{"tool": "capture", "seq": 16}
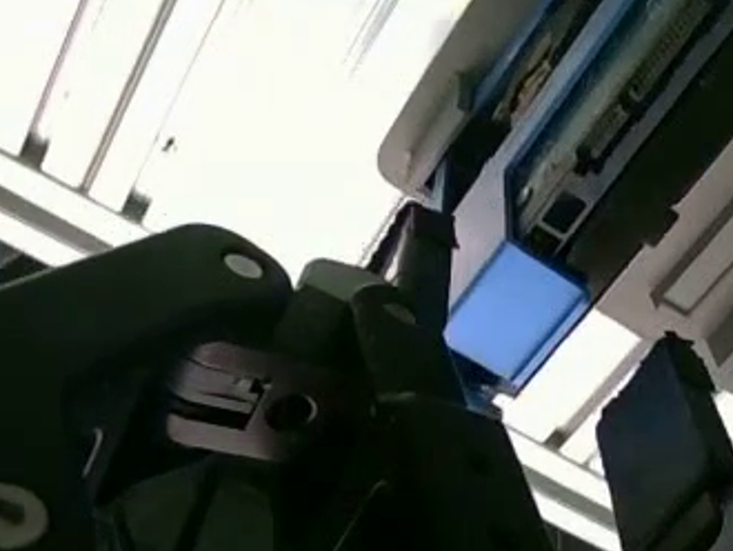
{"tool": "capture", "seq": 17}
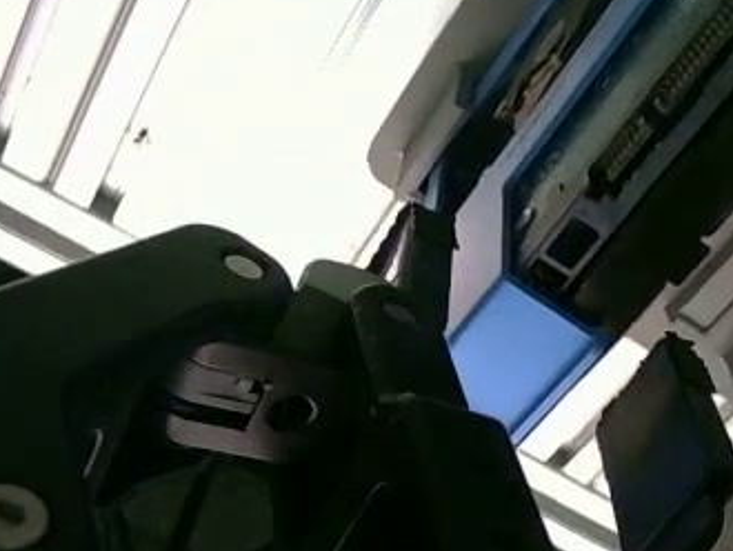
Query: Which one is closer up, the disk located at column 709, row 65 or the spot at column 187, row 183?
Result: Pretty sure it's the disk located at column 709, row 65.
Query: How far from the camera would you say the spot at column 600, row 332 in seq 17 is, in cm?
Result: The depth is 14.5 centimetres.
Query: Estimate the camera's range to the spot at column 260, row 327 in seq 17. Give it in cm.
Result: Its depth is about 10.3 centimetres.
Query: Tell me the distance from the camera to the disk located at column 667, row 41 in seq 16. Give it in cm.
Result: The depth is 15.8 centimetres.
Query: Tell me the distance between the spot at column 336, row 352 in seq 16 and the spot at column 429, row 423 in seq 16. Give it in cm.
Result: That's roughly 2.3 centimetres.
